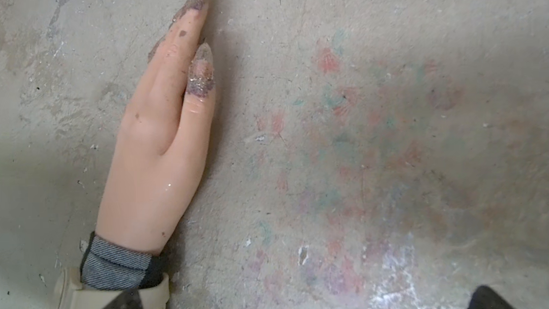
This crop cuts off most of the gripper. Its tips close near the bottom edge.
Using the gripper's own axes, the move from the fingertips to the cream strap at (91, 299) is 12.6 centimeters to the left, 8.8 centimeters down and 6.5 centimeters forward.
